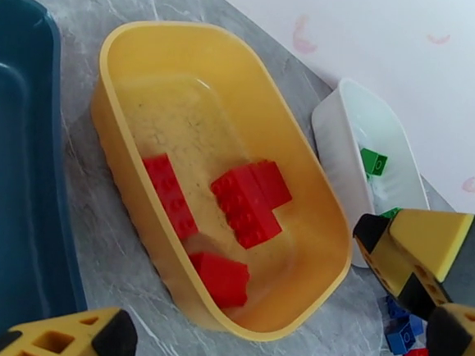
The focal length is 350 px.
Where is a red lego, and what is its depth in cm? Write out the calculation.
Position in the image: (159, 169)
Endpoints: (154, 156), (187, 236)
Span in the image = sqrt((187 - 154)**2 + (236 - 156)**2) = 87 px
Real span ~ 6.2 cm
Distance from the camera = focal length * real span / span in the image = 350 * 6.2 / 87 = 24.9 cm
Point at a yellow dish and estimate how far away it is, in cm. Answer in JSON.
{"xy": [184, 91], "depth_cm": 31.7}
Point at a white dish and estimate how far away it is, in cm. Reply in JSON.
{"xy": [349, 125], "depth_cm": 38.0}
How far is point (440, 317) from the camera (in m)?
0.08
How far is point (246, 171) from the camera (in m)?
0.28
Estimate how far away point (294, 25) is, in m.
0.47
